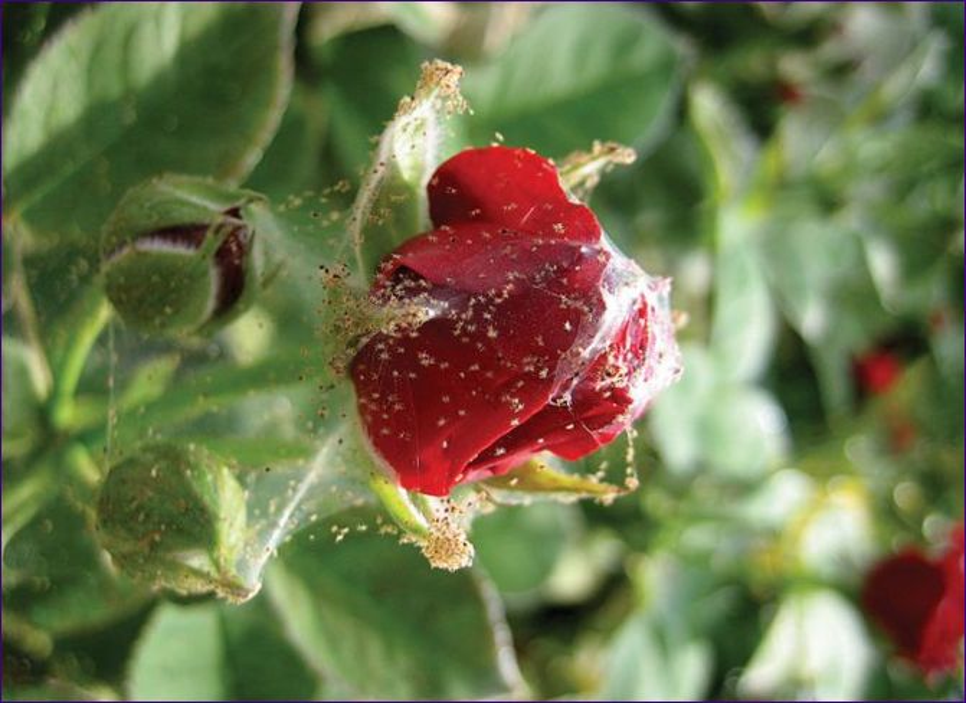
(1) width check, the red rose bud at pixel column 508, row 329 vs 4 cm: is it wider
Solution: No.
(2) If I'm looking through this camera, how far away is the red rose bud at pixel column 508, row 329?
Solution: About 13.3 cm from the camera.
